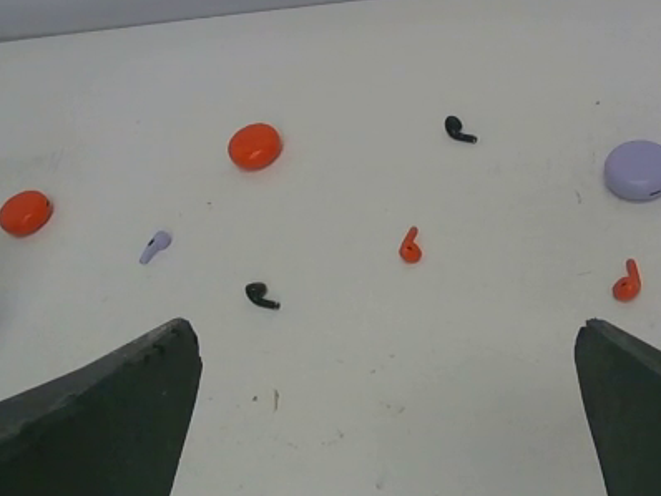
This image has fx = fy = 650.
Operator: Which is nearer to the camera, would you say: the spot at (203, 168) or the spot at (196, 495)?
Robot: the spot at (196, 495)
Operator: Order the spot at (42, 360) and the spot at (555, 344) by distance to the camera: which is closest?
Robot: the spot at (555, 344)
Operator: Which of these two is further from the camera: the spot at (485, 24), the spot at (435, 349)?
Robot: the spot at (485, 24)
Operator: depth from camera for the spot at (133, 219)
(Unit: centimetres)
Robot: 61.5 cm
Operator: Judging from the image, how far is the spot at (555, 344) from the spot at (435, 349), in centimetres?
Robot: 7.9 cm
